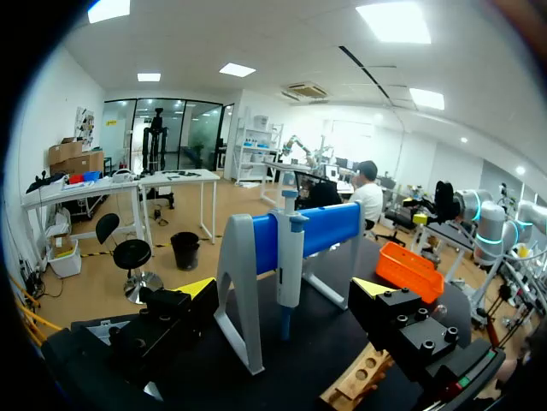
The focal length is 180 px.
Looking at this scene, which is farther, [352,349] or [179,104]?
[179,104]

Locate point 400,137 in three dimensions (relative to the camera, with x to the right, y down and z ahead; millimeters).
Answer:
(3355, -2192, 4041)

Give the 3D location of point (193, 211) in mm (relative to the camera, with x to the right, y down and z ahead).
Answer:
(-1372, -52, 2568)

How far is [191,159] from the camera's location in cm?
496.1

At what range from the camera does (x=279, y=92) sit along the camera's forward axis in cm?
397.4

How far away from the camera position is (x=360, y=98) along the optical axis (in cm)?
317.0

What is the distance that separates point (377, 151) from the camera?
467.7cm

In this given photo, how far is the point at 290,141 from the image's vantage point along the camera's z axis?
2716 mm

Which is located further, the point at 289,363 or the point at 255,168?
the point at 255,168

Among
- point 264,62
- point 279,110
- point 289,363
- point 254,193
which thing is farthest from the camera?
point 279,110

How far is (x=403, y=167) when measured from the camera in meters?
4.135

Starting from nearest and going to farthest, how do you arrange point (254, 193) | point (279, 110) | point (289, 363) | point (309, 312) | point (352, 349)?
point (289, 363)
point (352, 349)
point (309, 312)
point (254, 193)
point (279, 110)

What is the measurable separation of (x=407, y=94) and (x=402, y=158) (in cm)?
246.7

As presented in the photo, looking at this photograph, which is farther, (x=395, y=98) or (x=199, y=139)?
(x=199, y=139)

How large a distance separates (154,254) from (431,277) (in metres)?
2.113

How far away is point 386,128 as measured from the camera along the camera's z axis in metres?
4.292

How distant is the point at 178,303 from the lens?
5.8 cm

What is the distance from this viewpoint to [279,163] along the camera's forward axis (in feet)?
11.462

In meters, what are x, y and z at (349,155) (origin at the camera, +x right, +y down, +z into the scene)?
(2.177, -1.904, 5.376)

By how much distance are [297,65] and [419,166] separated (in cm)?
395.5

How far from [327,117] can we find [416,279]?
6.093 m

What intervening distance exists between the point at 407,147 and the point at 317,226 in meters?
5.382

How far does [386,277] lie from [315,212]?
0.487 m
